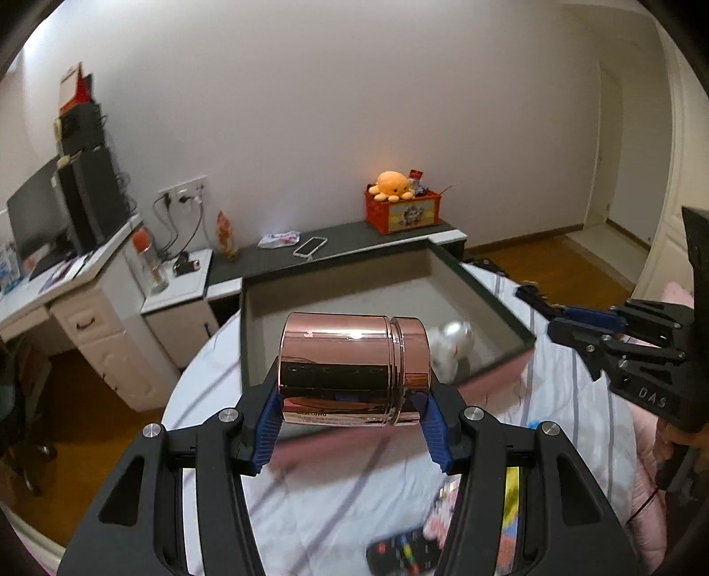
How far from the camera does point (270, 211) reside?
121.9cm

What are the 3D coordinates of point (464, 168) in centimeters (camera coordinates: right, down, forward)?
(70.1, -74.1, 141.6)

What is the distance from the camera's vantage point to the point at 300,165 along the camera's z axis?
45.01 inches

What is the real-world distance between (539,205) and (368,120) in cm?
165.5

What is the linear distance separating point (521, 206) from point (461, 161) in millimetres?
773

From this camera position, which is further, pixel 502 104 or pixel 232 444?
pixel 502 104

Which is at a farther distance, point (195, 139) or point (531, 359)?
point (195, 139)

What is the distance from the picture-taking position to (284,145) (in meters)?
1.064

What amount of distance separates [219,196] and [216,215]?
0.089 metres

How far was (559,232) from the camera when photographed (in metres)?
2.097

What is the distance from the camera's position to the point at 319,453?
0.202m

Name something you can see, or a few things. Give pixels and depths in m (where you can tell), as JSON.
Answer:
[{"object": "pink storage box", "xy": [501, 377], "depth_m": 0.233}, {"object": "black remote control", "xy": [399, 554]}, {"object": "red box", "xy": [403, 213], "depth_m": 1.215}, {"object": "rose-gold metal canister", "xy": [355, 370], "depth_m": 0.090}, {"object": "low dark shelf", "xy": [346, 239], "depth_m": 1.224}, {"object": "small white toy", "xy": [452, 346], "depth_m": 0.242}]

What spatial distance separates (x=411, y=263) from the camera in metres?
0.409

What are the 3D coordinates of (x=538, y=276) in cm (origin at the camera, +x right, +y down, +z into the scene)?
(133.4, -10.5, 157.9)

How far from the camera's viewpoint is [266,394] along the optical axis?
0.285 ft

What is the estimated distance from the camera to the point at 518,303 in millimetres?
346

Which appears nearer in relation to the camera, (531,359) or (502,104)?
(531,359)

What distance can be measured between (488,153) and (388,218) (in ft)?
2.987
